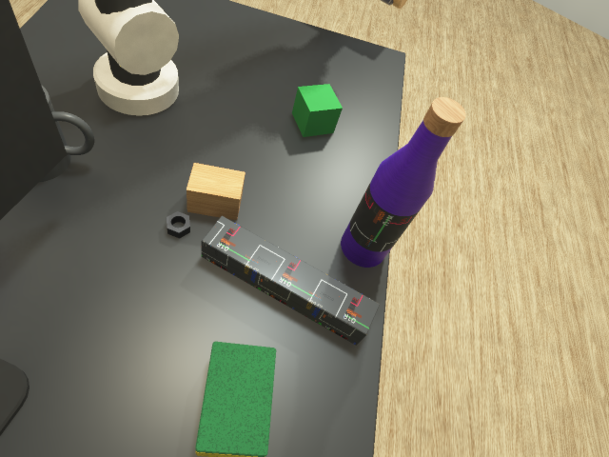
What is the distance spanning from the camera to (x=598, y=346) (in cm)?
136.7

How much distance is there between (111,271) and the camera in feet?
1.547

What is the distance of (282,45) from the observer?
2.433ft

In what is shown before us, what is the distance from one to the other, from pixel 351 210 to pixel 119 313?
1.007ft

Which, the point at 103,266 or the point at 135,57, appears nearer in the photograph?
the point at 103,266

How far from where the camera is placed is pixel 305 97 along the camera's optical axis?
60.8 centimetres

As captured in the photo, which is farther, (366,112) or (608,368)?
(608,368)

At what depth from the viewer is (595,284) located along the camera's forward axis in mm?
1499

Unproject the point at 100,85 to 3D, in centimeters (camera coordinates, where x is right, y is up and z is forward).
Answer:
(-26.6, 18.7, 56.8)

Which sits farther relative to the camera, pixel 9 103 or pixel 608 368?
pixel 608 368

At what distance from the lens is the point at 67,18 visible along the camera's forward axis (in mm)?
670

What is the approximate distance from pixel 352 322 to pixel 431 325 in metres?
0.916

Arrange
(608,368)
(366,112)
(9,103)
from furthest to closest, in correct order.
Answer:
(608,368) > (366,112) > (9,103)

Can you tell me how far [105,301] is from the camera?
0.453 metres

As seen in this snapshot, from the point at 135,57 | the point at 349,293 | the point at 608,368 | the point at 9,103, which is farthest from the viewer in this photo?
the point at 608,368

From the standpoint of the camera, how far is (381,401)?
1.141 metres

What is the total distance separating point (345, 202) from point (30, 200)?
379mm

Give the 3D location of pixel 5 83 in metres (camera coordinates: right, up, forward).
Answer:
(-0.224, 0.109, 0.326)

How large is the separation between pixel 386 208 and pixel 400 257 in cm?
98.8

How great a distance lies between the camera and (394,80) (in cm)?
75.2

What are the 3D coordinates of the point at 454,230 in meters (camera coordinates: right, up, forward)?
(0.516, -0.008, 1.501)

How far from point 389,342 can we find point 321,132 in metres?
0.782

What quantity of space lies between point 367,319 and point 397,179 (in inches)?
5.95
